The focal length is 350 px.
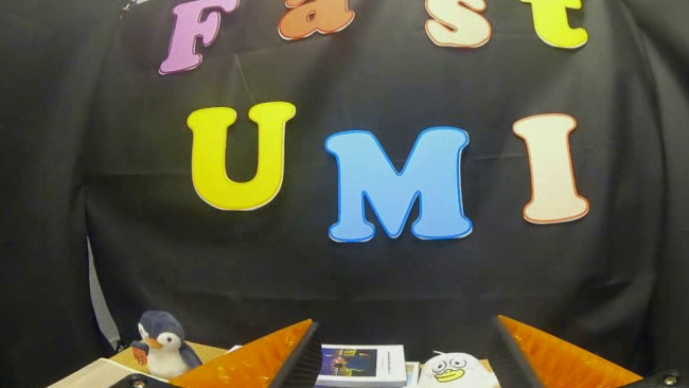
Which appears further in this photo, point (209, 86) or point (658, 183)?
point (209, 86)

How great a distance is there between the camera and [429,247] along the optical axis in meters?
0.85

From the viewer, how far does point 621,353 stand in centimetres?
65.0

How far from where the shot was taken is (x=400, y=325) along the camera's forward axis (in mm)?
869

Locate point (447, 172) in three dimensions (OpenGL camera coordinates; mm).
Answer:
(256, 62, -839)

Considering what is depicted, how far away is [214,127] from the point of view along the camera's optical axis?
99.7 centimetres

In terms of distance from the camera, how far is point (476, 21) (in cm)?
83.8

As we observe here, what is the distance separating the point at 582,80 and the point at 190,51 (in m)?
1.25

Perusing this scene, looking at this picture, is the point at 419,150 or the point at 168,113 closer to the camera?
the point at 419,150

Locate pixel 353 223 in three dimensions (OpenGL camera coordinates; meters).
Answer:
(0.022, -0.086, -0.896)

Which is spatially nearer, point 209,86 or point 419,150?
point 419,150

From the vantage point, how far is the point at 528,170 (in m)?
0.79

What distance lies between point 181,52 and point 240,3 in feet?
0.92

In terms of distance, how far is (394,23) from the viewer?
0.89m

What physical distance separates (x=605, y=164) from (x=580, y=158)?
77 millimetres

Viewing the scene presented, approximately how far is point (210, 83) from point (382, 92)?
0.56 metres

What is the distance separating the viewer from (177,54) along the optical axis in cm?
105.6
